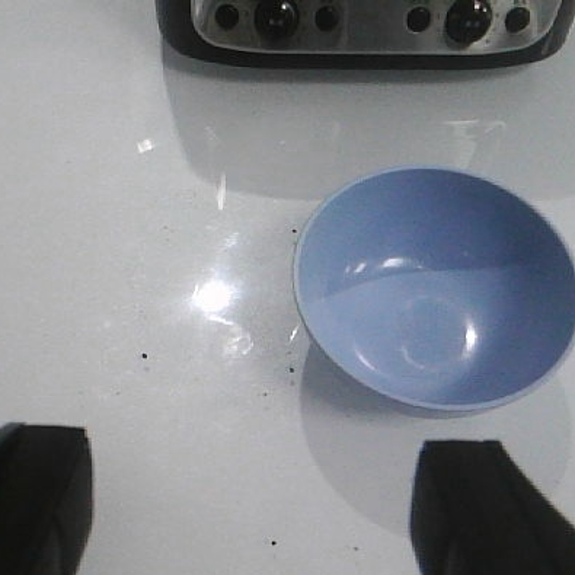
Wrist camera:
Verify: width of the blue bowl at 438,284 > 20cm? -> no
